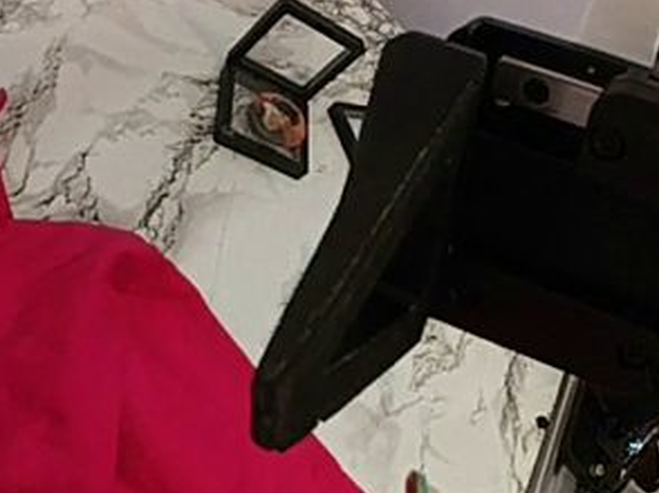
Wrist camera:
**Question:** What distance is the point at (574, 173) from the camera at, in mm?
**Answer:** roughly 152 mm

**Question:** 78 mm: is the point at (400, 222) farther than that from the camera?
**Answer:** yes

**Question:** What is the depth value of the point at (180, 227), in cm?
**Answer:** roughly 42.7 cm

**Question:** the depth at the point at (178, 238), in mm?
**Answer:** roughly 421 mm

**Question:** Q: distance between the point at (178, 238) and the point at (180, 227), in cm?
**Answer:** roughly 0.9 cm

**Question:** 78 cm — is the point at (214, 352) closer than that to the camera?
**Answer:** yes

